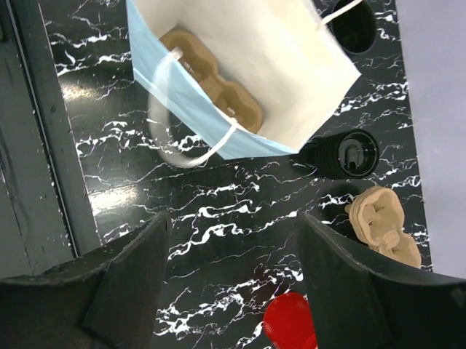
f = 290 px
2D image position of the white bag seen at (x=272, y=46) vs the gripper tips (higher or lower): higher
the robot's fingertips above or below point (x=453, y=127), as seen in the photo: below
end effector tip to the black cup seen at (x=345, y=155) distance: 43 centimeters
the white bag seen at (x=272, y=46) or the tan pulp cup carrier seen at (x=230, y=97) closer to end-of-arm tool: the white bag
